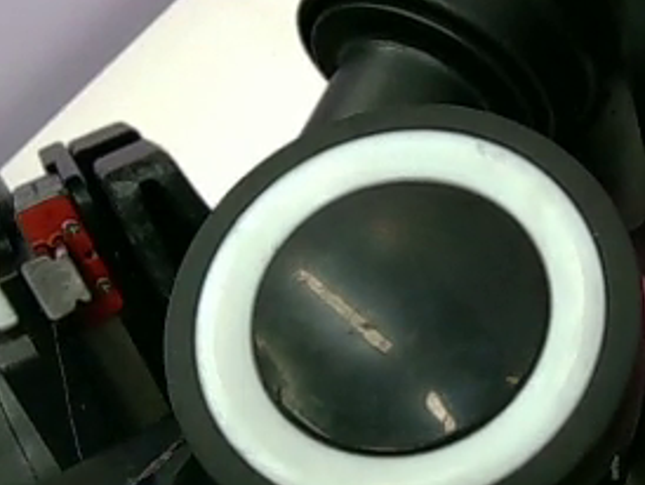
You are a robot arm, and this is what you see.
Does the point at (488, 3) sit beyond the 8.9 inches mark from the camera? no
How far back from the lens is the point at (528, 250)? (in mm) around 95 millimeters
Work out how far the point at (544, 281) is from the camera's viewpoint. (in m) around 0.093 meters
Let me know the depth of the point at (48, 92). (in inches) around 23.4 inches
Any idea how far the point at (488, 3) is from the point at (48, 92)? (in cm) around 50.9 centimeters
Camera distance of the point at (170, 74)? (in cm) around 55.4 centimeters
